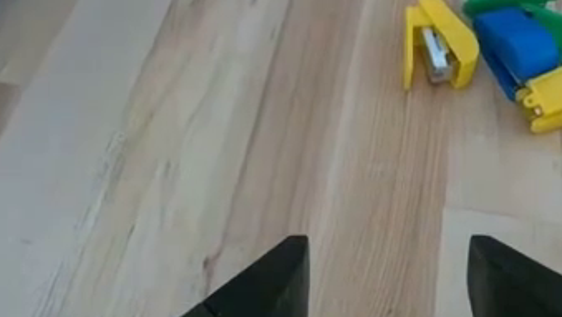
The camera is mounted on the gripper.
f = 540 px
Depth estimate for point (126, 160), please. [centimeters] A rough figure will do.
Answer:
21 cm.
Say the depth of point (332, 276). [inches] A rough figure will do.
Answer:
7 in.
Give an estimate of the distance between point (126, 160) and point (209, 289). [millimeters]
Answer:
63 mm.
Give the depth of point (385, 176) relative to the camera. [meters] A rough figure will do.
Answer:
0.20 m.
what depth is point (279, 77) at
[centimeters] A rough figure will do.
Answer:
23 cm.
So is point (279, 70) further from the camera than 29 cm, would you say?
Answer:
No.
